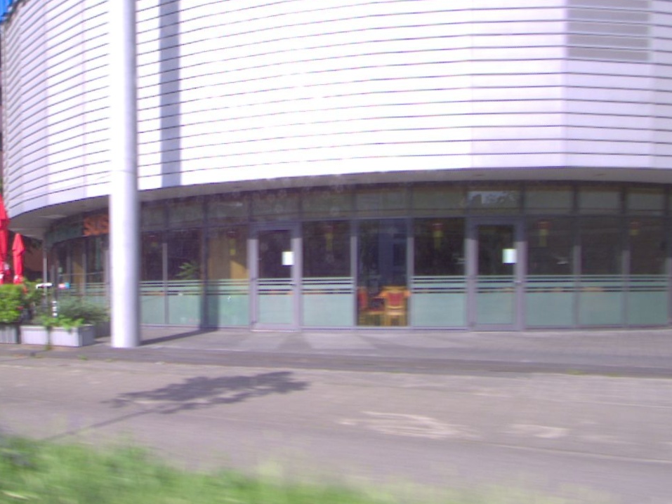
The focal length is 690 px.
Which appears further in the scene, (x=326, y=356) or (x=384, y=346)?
(x=384, y=346)

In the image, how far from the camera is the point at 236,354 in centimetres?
1246

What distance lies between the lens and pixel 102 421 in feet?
23.3

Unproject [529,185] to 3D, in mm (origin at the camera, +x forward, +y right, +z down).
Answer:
(16629, 4184, -1383)

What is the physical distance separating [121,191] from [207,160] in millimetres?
2315

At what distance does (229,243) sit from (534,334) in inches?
291

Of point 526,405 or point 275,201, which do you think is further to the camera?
point 275,201

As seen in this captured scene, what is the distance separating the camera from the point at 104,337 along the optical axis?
15.5 meters

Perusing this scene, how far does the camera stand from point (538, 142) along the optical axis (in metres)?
15.1

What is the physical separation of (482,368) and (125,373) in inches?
220

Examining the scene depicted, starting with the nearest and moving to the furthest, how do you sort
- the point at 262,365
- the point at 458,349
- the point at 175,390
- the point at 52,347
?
the point at 175,390 < the point at 262,365 < the point at 458,349 < the point at 52,347

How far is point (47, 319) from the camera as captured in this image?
46.7 ft

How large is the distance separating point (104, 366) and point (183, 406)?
457cm

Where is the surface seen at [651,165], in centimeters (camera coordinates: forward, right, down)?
(1560, 623, -163)

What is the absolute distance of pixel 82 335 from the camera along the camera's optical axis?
14.1m

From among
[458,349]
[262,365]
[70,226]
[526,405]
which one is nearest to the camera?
[526,405]

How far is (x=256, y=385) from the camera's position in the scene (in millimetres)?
9668

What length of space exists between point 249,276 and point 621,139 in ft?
27.1

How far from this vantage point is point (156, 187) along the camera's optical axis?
52.3 ft

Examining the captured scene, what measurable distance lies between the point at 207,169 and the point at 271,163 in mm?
1526

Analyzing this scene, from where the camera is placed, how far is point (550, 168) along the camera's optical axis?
15.1 metres

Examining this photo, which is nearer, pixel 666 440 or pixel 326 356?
pixel 666 440

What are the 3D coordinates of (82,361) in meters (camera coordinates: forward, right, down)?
(12.86, -4.97, 2.05)
